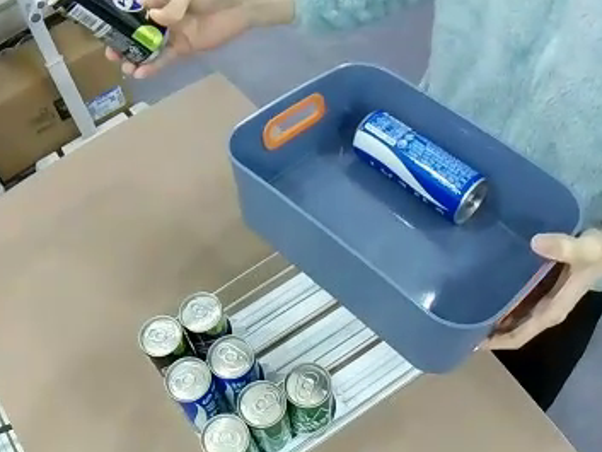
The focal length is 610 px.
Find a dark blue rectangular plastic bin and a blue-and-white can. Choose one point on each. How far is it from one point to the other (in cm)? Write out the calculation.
Dark blue rectangular plastic bin: at (471, 275), depth ≈ 56.2 cm
Blue-and-white can: at (449, 185), depth ≈ 54.8 cm
Offset across the image ≈ 8.7 cm
Depth offset = 56.2 - 54.8 = 1.4 cm
Distance = sqrt(offset across the image^2 + depth offset^2) = sqrt(8.7^2 + 1.4^2) = 8.8 cm
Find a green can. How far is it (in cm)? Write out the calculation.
Position in the image: (309, 386)
Opposite edges: (288, 401), (332, 395)
Apparent size = sqrt((332 - 288)^2 + (401 - 395)^2) = 44 px
True size ≈ 4.6 cm
Depth = focal length * true size / apparent size = 610 * 4.6 / 44 = 63.8 cm
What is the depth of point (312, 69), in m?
2.28
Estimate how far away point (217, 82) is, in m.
1.06
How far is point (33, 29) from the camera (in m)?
1.69
